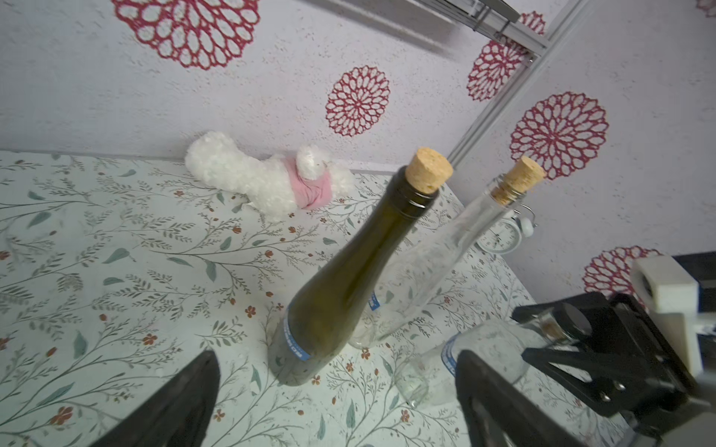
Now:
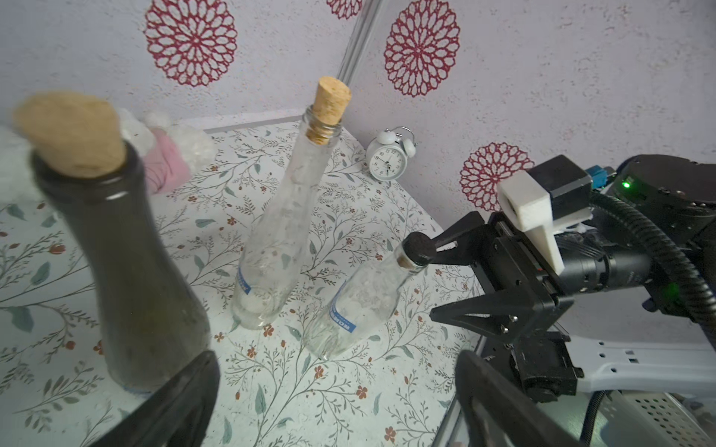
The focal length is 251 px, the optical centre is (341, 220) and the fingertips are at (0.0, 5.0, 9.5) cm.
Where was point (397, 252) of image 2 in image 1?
[544, 318]
